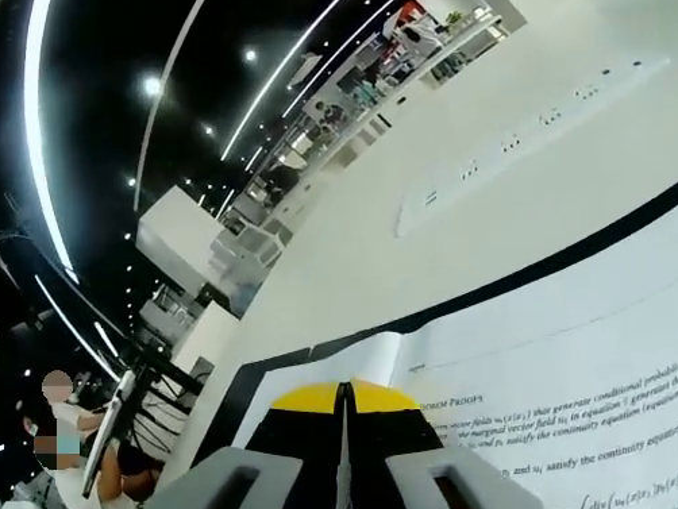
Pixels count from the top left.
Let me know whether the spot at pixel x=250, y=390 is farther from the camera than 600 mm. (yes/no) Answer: no
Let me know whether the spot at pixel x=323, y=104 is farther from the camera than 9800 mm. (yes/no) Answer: no
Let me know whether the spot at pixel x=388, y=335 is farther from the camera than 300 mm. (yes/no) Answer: no
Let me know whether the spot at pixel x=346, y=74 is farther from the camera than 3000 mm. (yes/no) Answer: yes
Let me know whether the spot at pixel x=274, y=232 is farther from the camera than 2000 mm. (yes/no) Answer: yes
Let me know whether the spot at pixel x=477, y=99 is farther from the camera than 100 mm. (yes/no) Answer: yes
